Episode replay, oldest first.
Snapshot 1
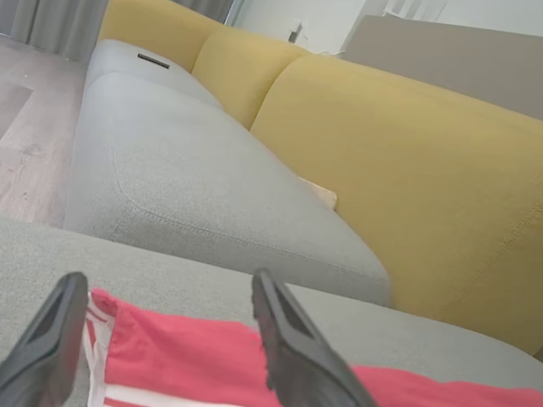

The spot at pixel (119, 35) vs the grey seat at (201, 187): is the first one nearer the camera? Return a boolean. False
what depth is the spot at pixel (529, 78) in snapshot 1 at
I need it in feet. 3.9
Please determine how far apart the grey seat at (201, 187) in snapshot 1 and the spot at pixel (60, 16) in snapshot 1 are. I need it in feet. 10.5
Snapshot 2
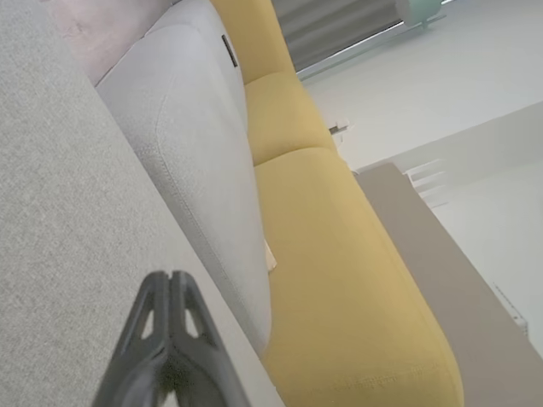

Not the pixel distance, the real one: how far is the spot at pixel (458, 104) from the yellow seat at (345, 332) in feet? 5.6
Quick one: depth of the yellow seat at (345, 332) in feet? 3.1
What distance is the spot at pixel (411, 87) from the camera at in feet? 8.8
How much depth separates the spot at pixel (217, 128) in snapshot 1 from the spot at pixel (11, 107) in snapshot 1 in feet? 1.6
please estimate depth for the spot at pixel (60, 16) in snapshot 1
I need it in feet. 10.2
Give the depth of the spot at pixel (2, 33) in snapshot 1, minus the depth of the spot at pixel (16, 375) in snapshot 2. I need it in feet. 9.2
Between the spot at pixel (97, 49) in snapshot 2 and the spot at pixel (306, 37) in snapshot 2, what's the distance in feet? 8.4
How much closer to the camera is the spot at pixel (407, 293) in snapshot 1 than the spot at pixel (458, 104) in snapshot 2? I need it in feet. 4.8
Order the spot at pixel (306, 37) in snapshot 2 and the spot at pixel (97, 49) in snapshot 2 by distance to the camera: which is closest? spot at pixel (97, 49) in snapshot 2
